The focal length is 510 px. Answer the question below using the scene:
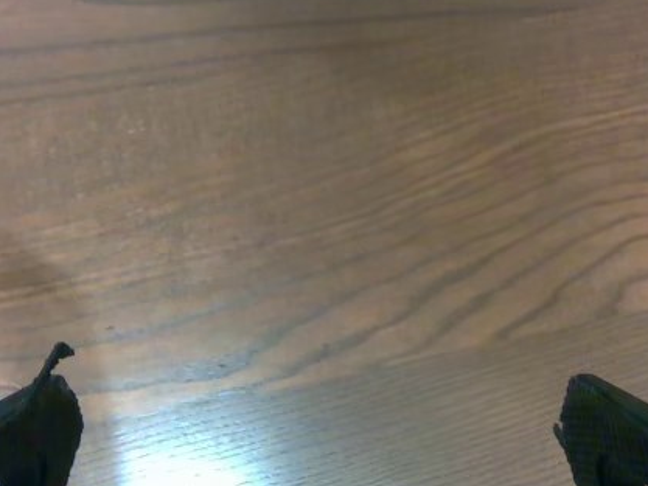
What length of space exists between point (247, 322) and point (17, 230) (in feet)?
0.481

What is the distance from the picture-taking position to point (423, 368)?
12.02 inches

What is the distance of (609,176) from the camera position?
0.318m

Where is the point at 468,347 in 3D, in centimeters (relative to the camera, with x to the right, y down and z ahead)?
(8.7, 6.3, 30.8)

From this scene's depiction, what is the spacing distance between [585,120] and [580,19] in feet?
0.216

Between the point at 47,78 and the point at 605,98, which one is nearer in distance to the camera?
the point at 47,78

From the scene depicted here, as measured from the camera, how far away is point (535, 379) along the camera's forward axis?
0.310 meters

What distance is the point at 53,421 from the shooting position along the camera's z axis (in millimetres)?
86

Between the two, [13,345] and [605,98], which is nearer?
[13,345]

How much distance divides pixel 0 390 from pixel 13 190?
4.63 inches

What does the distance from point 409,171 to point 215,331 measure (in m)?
0.151

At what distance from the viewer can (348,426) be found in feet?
0.989

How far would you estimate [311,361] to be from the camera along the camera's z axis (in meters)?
0.301

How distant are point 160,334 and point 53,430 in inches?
8.54

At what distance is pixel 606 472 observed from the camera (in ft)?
0.272

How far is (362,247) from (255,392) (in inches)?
4.20

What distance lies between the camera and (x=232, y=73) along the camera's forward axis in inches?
11.98

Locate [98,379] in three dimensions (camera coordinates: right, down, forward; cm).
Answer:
(-13.2, 8.0, 29.4)

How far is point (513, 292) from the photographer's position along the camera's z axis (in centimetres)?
31.0

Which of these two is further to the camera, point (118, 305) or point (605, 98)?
point (605, 98)

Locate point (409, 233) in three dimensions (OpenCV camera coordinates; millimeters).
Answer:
(52, -6, 308)
